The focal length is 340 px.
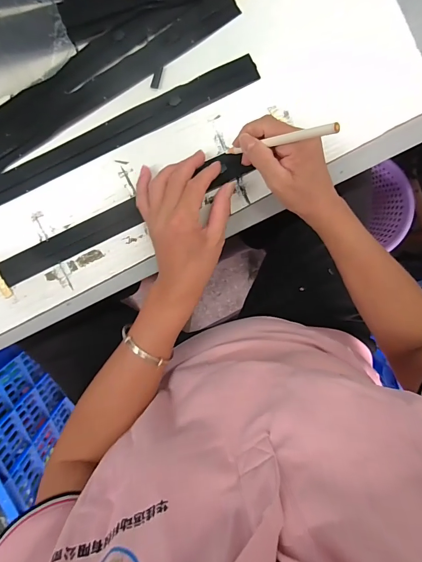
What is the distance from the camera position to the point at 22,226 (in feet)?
1.250

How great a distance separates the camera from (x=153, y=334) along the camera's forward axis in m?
0.362

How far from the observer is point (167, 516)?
0.238 m

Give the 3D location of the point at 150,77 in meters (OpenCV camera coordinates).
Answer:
(-0.067, -0.227, 0.351)

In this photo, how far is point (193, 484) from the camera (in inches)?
10.13

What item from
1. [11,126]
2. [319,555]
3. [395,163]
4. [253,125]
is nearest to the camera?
[319,555]

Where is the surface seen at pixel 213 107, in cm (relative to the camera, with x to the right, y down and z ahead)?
(0.2, -19.8, 36.5)

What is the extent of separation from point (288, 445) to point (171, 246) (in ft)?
0.630

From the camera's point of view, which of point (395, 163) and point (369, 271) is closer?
point (369, 271)

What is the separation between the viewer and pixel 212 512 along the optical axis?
0.235 metres

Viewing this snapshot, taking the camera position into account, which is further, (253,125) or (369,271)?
(369,271)

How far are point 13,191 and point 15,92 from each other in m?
0.110

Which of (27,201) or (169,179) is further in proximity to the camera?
(27,201)

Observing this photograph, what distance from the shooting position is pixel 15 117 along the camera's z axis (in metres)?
0.355

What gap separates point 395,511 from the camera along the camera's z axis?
203mm

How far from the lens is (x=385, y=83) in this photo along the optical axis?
36.7cm

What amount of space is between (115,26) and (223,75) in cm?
12.8

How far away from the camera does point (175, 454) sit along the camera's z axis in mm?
285

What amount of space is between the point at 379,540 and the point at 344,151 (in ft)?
1.143

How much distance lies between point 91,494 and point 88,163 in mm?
313

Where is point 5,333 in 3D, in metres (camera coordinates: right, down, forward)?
(-0.244, 0.058, 0.412)

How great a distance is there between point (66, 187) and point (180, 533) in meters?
0.333

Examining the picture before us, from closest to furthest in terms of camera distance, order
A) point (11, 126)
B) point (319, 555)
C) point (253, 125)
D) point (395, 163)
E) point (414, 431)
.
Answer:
point (319, 555) → point (414, 431) → point (253, 125) → point (11, 126) → point (395, 163)
